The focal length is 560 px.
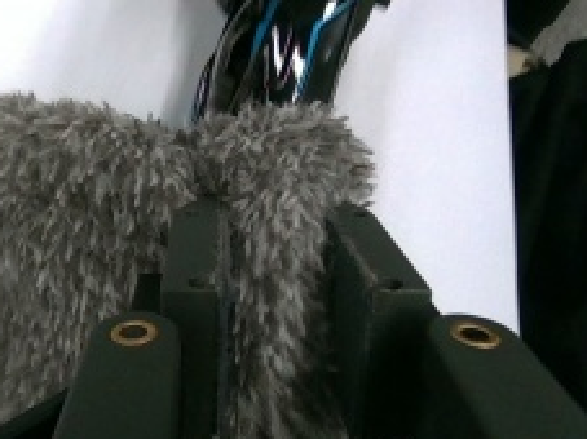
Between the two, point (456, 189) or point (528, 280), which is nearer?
point (456, 189)

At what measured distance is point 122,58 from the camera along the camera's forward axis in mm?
197

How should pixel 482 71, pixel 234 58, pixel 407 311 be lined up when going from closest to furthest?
pixel 407 311 → pixel 234 58 → pixel 482 71

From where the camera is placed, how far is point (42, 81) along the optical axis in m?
0.187

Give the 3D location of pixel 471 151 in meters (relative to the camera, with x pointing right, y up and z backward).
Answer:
(0.067, 0.026, -0.225)

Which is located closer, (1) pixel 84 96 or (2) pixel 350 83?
(1) pixel 84 96

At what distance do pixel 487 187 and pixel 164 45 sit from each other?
13.3 centimetres

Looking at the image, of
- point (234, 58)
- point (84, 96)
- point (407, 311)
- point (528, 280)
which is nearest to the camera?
point (407, 311)

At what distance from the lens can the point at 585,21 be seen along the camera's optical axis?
1.236m

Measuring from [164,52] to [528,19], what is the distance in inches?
16.19

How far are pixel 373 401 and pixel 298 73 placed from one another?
115mm

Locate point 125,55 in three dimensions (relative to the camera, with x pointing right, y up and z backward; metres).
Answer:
(-0.062, 0.060, -0.198)

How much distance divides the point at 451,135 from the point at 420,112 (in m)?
0.015

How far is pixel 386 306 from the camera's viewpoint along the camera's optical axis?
0.237ft

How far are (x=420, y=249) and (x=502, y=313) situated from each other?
0.036 meters

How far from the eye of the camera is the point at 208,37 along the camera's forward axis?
0.209 meters

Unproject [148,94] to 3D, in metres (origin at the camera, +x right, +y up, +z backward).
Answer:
(-0.052, 0.045, -0.196)

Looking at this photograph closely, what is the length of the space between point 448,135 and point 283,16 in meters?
0.090

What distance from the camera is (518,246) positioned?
0.295 m

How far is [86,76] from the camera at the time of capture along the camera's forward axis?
7.54 inches

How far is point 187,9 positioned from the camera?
210mm

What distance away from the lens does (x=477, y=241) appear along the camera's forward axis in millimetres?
214

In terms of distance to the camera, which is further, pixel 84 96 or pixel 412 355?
pixel 84 96
